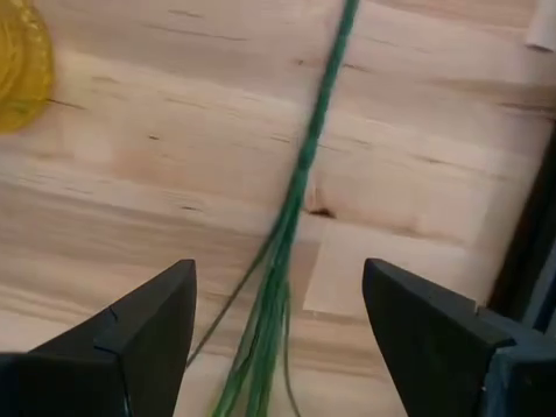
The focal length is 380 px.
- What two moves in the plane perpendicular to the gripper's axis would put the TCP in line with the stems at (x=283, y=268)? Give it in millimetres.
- right by 5 millimeters / down by 30 millimeters
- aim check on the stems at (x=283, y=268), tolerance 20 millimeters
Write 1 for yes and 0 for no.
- 0
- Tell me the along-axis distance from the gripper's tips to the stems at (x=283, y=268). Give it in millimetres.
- 58 millimeters
